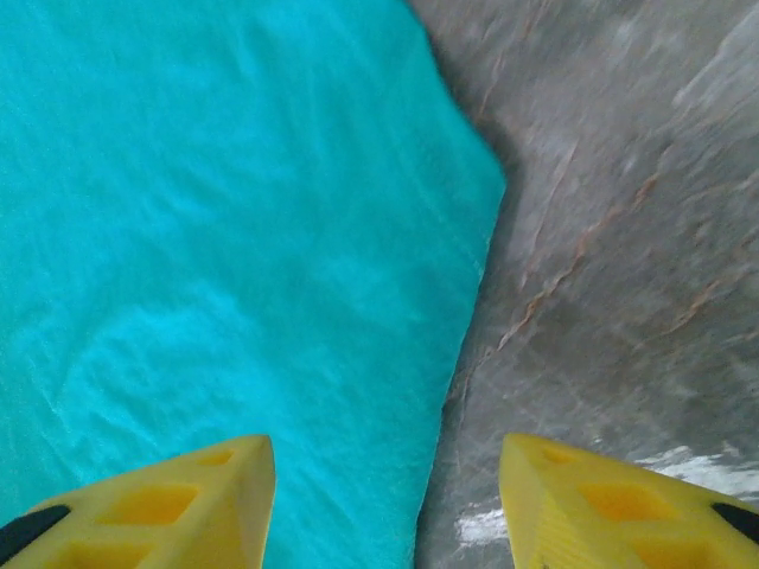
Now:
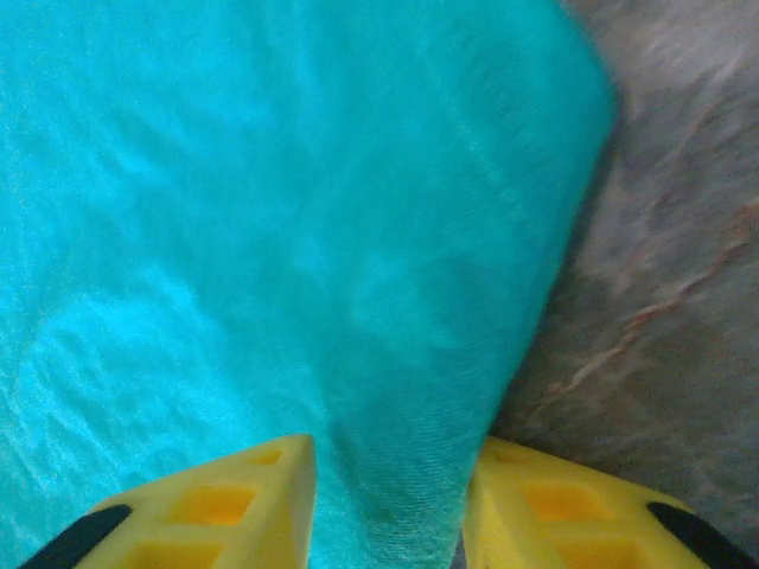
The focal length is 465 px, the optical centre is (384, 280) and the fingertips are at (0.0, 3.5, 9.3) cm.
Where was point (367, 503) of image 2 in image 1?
[370, 433]
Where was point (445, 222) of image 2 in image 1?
[414, 245]
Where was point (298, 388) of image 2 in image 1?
[317, 362]
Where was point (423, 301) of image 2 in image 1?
[404, 295]
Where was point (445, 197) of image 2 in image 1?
[413, 230]
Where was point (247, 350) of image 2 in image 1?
[277, 339]
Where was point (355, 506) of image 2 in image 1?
[361, 439]
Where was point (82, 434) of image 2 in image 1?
[126, 426]
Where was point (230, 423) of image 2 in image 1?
[263, 397]
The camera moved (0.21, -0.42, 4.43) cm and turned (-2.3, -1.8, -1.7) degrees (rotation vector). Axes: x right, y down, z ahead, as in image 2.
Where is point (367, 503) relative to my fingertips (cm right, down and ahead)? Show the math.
Match in image 1: (370, 433)
Lens distortion: small
Without the rotation = (370, 433) rotated by (2.3, 1.8, 1.7) degrees = (380, 412)
Shift in y = 412 - 503 = -91 px
Pixels from centre = 412 - 280 = 132 px
Depth = (focal length × move down - pixels from centre × move ahead) / shift = (465 × (-0.42) - 132 × 4.43) / (-91) = (-195.3 - 584.76) / (-91) = -780.06 / (-91) = 8.6 cm
Right of the camera = (x - centre x) × depth / focal length = (367 - 384) × 8.6 / 465 = -0.3 cm
Down from the camera = (y - centre y) × depth / focal length = (503 - 280) × 8.6 / 465 = 4.1 cm
From the fingertips = (right, down, depth) - fingertips = (-0.3, 4.1, 8.6) - (0.0, 3.5, 9.3) = (-0.3, 0.6, -0.7) cm
Would closing now pinch that exact spot? yes
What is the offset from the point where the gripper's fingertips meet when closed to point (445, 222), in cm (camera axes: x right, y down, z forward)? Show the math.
Match in image 1: (414, 245)
Lens distortion: small
Without the rotation = (414, 245) rotated by (2.3, 1.8, 1.7) degrees = (430, 227)
Shift in x = 430 - 445 = -15 px
Pixels from centre = 430 - 384 = 46 px
Depth = (focal length × move right - pixels from centre × move ahead) / shift = (465 × 0.21 - 46 × 4.43) / (-15) = (97.65 - 203.78) / (-15) = -106.13 / (-15) = 7.1 cm
Right of the camera = (x - centre x) × depth / focal length = (445 - 384) × 7.1 / 465 = 0.9 cm
Down from the camera = (y - centre y) × depth / focal length = (222 - 280) × 7.1 / 465 = -0.9 cm
From the fingertips = (right, down, depth) - fingertips = (0.9, -0.9, 7.1) - (0.0, 3.5, 9.3) = (0.9, -4.4, -2.2) cm
Would closing now pinch that exact spot? no
